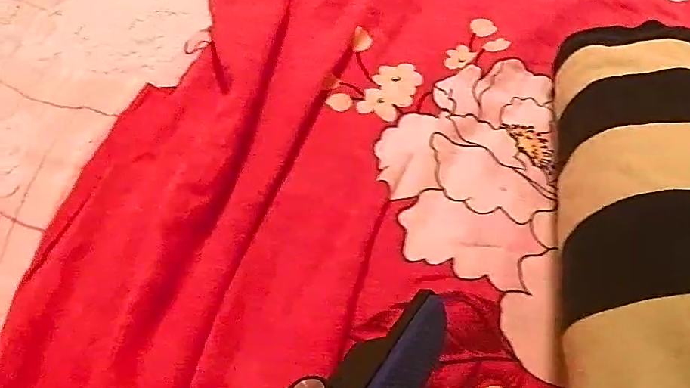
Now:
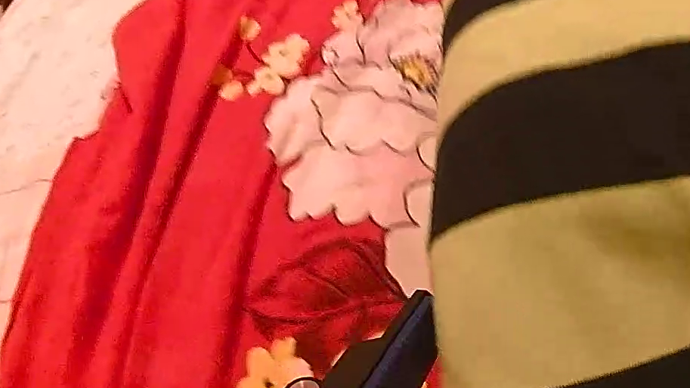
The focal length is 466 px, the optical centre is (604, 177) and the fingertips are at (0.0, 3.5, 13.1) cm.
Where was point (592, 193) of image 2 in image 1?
out of view
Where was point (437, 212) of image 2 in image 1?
[565, 294]
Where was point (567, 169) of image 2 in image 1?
[685, 274]
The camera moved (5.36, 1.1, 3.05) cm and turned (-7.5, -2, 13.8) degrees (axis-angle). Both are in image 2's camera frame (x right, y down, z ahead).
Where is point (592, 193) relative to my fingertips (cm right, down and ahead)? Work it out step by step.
Match in image 1: out of view, so can't triangulate
Depth by eye: about 11.0 cm
Right of the camera = (x - centre x) * depth / focal length = (592 - 604) * 11.0 / 466 = -0.3 cm
Down from the camera = (y - centre y) * depth / focal length = (193 - 177) * 11.0 / 466 = 0.4 cm
From the fingertips = (right, down, depth) - fingertips = (-0.3, 0.4, 11.0) - (0.0, 3.5, 13.1) = (-0.3, -3.1, -2.1) cm
Between the fingers? no
